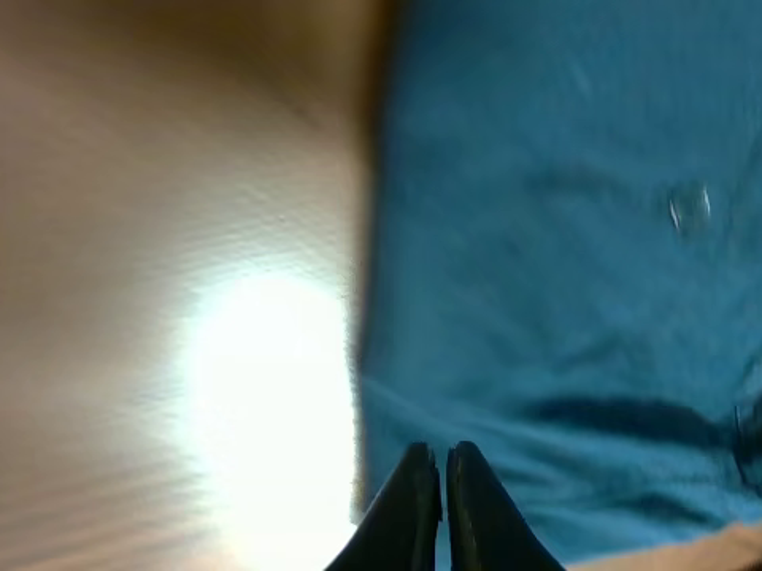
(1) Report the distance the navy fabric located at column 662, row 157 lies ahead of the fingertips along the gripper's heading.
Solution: 5.3 in.
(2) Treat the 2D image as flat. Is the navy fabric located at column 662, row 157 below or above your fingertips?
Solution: Above.
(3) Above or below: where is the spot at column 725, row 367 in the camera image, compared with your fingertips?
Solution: Above.
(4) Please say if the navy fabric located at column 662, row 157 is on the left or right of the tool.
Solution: Right.
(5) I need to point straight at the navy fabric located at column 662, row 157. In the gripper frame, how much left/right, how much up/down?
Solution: 3.5 in to the right and 1.1 in up.
